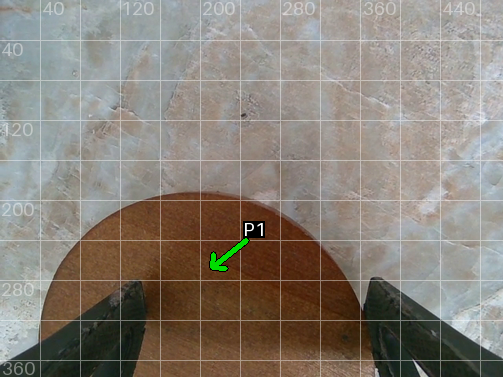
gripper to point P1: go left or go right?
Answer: Left
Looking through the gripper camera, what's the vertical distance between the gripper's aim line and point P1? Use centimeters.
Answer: Up: 0.8 cm
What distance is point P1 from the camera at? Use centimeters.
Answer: 9.6 cm
